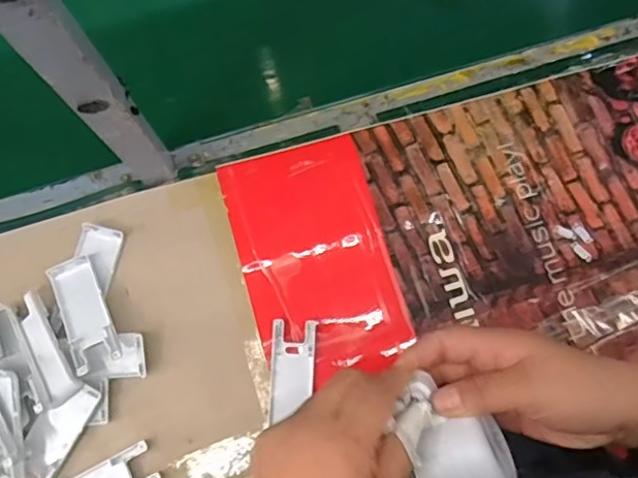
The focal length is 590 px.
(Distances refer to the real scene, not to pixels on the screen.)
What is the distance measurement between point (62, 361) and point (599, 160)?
1.807 feet

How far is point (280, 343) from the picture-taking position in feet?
1.769

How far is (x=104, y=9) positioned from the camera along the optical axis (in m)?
0.840

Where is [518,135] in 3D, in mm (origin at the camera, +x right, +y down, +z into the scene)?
(208, -107, 599)

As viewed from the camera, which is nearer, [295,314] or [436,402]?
[436,402]

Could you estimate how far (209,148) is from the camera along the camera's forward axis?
59.6cm

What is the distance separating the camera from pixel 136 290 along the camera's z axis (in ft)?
1.831

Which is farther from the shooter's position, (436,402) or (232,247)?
(232,247)

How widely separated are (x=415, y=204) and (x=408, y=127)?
8.3 cm

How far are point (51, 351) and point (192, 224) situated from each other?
0.542 ft

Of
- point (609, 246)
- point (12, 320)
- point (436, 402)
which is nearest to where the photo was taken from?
point (436, 402)

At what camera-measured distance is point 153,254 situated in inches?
22.21

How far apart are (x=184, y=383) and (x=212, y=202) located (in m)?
0.171

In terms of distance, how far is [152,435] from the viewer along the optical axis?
53.2 centimetres

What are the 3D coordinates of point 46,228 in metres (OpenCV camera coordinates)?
(-0.261, -0.010, 0.569)

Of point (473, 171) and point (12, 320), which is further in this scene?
point (473, 171)

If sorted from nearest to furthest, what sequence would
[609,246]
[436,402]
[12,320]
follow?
[436,402] < [12,320] < [609,246]

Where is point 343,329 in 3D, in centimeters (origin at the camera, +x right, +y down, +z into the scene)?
(2.3, 8.6, 55.9)

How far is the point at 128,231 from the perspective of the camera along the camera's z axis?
0.567 meters

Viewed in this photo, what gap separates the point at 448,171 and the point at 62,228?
383 mm

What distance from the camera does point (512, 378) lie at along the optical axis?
12.49 inches

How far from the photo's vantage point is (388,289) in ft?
1.856

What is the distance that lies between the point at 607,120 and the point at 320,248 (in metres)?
0.330
